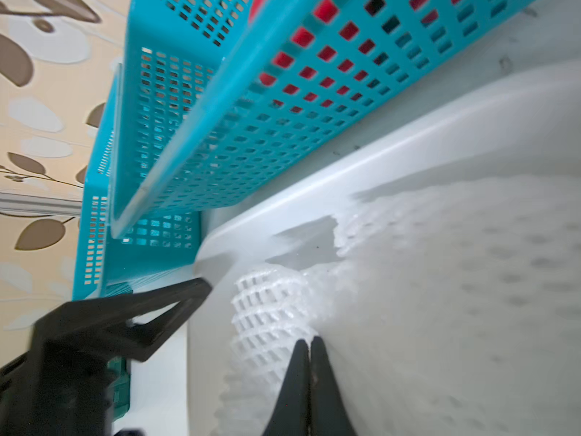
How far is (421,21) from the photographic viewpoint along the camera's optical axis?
0.09 m

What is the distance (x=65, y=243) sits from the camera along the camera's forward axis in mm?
715

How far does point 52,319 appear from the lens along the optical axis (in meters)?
0.17

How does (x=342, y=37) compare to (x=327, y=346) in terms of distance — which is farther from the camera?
(x=327, y=346)

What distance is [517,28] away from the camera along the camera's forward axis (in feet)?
0.33

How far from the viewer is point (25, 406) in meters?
0.14

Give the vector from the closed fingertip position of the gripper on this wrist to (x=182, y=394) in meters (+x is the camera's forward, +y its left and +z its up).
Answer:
(0.227, 0.144, -0.161)

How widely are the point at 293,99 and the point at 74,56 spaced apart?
0.41 metres

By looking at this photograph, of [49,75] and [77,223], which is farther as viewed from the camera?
[77,223]

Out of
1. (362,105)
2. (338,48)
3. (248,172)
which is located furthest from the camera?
(248,172)

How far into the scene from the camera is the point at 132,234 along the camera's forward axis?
26.5cm

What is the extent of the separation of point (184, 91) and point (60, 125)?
0.33m

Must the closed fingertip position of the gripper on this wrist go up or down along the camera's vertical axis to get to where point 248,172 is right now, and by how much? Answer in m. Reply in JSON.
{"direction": "up", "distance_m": 0.081}

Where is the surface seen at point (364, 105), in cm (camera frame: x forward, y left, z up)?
(13.2, -4.1, 5.8)

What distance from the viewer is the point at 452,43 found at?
0.10 metres

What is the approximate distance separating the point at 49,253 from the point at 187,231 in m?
0.63

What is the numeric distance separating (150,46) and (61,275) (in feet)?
2.26

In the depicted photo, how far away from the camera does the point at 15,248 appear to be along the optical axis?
649mm

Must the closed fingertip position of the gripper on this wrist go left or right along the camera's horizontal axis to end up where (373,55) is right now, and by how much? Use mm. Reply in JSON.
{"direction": "right", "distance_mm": 28}

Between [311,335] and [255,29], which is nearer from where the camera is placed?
[255,29]

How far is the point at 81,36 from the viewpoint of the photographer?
0.32 m

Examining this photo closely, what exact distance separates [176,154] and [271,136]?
0.05m

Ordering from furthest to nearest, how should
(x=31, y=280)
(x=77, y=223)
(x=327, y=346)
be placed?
(x=77, y=223) > (x=31, y=280) > (x=327, y=346)

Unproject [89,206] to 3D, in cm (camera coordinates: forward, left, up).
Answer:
(52.1, 40.7, 2.3)

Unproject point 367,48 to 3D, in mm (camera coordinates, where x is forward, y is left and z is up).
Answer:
(92, -30, 61)

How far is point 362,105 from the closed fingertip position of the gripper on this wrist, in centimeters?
11.7
